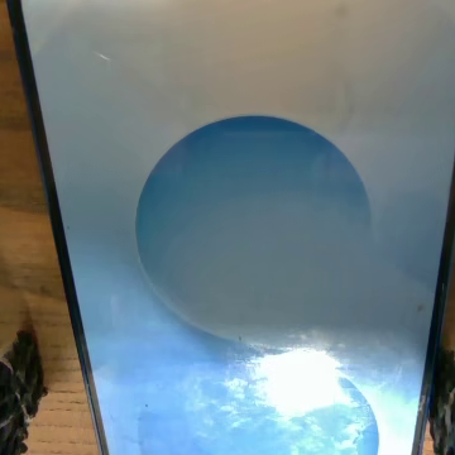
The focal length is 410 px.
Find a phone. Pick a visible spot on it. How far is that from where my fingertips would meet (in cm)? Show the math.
Where the fingertips would meet: pixel (232, 373), depth: about 9.5 cm
Phone: pixel (252, 124), depth: about 7.4 cm
Forward = object depth - fingertip depth = 7.4 - 9.5 = -2.1 cm
Right of the fingertips: about 0.4 cm
Down from the fingertips: about -5.2 cm
Total distance = sqrt(forward^2 + right^2 + down^2) = sqrt((-2.1)^2 + 0.4^2 + (-5.2)^2) = 5.6 cm
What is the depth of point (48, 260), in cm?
8.6
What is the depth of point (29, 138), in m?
0.08
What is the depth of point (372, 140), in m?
0.08
